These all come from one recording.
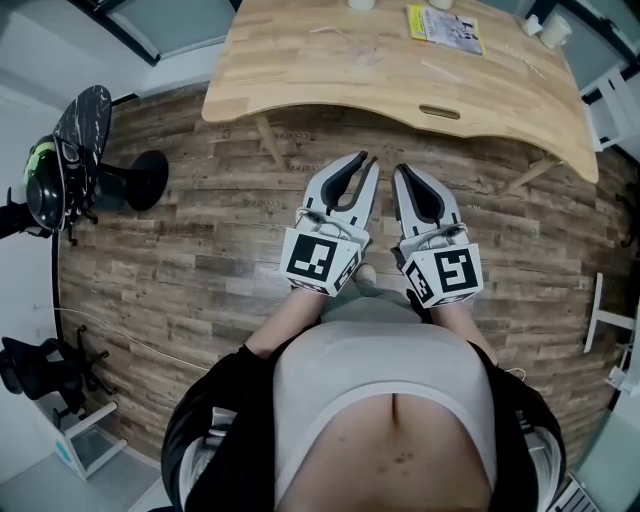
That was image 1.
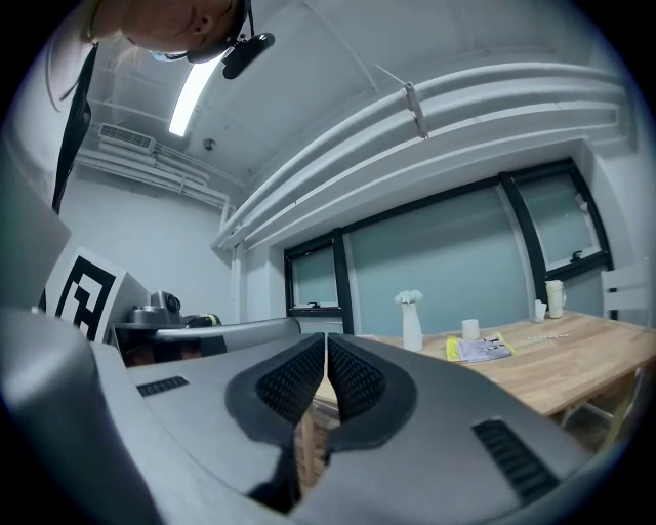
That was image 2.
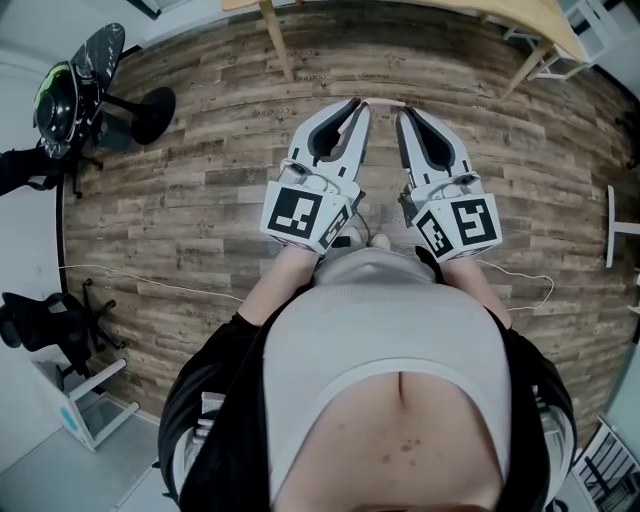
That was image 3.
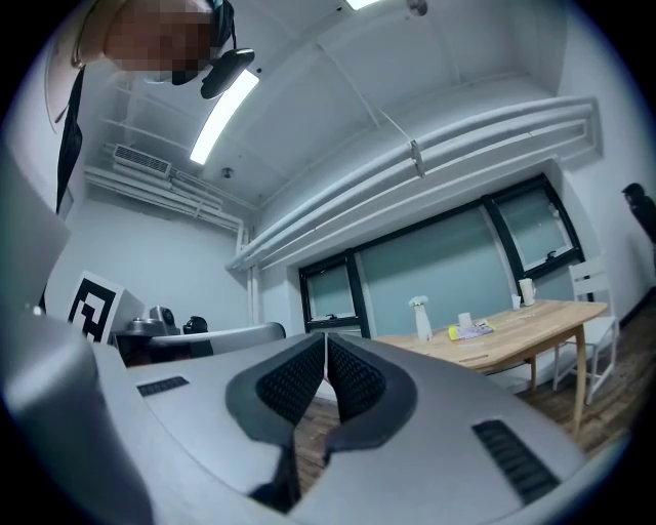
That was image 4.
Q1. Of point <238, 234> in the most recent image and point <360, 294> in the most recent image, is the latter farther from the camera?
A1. No

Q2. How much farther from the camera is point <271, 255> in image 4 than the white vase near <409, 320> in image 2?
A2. 1660 millimetres

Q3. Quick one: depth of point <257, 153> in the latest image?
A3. 1934 millimetres

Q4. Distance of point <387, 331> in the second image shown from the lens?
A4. 1258 millimetres

